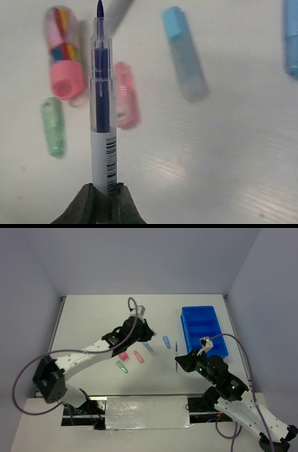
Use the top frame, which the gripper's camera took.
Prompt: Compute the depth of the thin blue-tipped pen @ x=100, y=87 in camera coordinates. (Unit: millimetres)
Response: 129 millimetres

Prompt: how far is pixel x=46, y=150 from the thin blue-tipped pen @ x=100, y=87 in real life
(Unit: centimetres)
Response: 34.7 centimetres

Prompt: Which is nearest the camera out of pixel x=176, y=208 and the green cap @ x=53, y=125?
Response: pixel x=176, y=208

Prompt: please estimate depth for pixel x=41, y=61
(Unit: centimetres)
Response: 52.4 centimetres

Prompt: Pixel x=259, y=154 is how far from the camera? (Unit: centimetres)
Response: 31.6 centimetres

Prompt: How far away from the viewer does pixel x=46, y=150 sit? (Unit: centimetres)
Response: 45.1 centimetres

